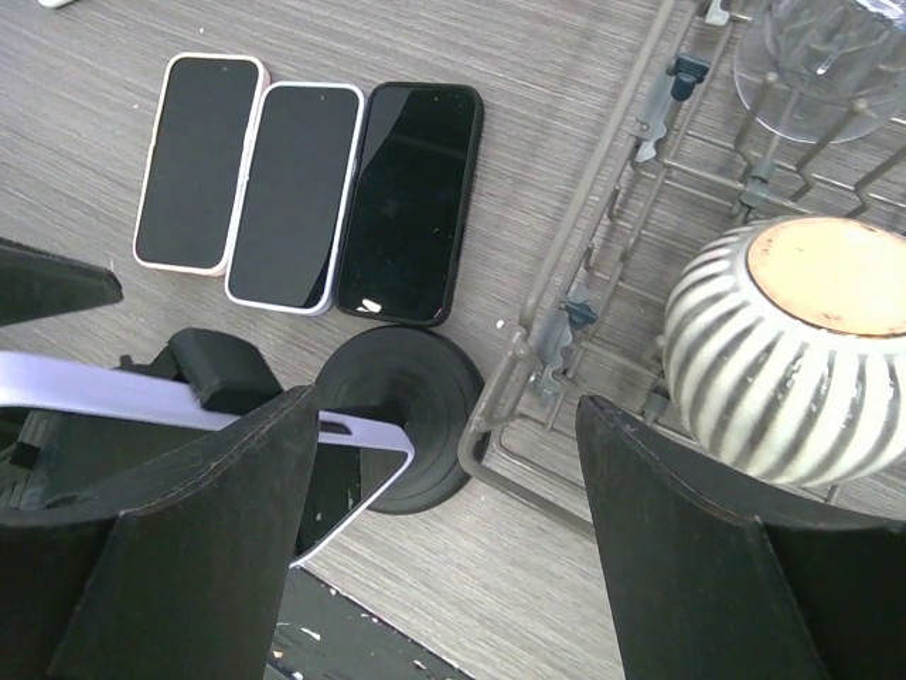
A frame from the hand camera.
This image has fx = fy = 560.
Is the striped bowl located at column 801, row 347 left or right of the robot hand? Right
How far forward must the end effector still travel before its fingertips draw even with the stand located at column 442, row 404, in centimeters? 9.4 centimeters
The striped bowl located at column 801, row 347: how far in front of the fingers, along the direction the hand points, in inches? 1.0 inches
